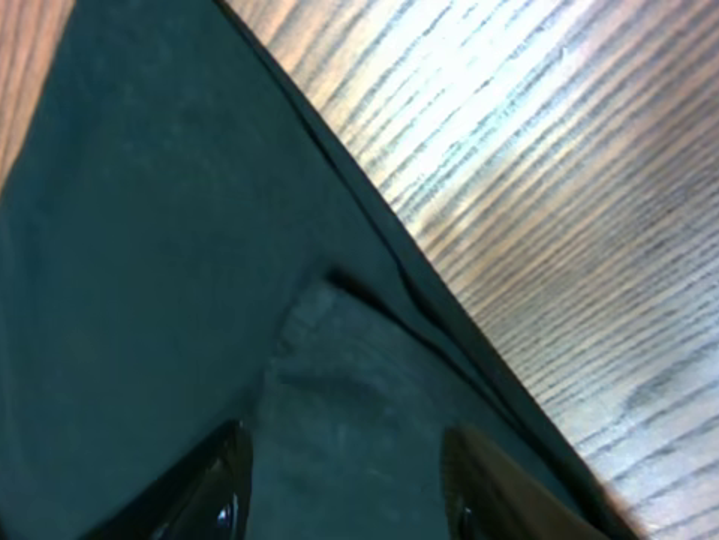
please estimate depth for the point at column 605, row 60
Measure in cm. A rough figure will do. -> 13 centimeters.
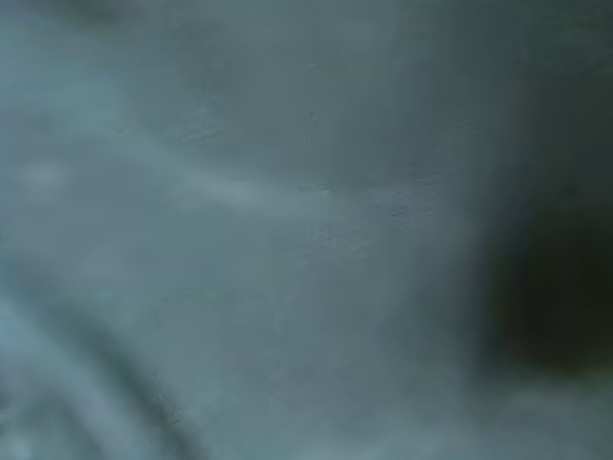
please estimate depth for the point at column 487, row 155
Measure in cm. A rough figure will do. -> 9 centimeters.
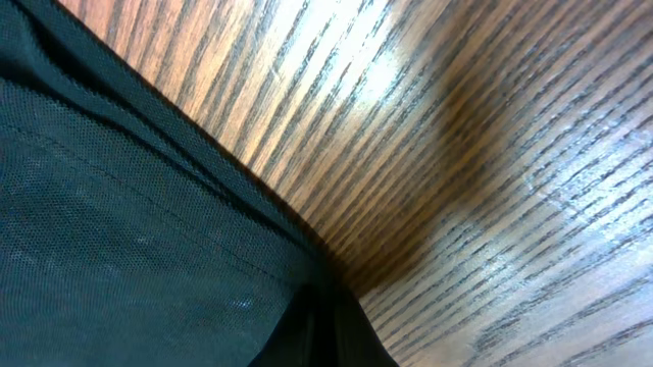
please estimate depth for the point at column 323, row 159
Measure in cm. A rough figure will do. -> 8 centimeters.
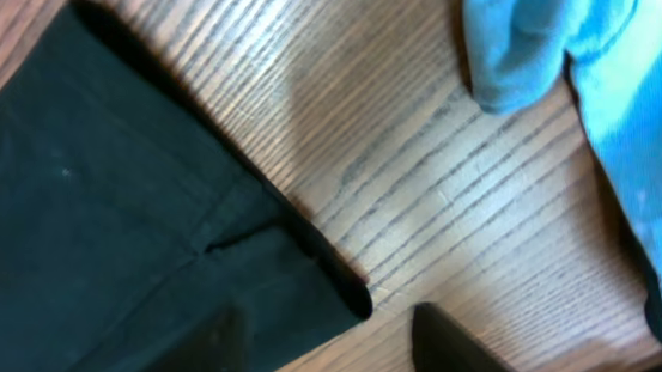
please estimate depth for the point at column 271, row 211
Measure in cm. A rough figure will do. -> 16 centimeters.
